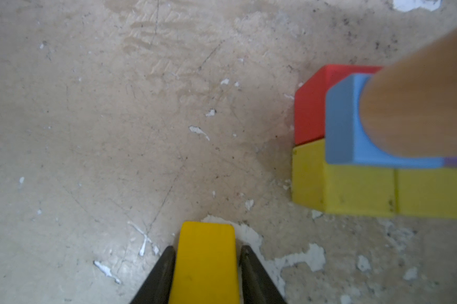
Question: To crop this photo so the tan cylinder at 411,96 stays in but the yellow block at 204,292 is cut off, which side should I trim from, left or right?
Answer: left

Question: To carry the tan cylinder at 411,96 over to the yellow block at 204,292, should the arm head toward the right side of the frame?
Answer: no

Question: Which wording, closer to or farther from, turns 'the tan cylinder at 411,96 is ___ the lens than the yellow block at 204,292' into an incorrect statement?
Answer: farther from

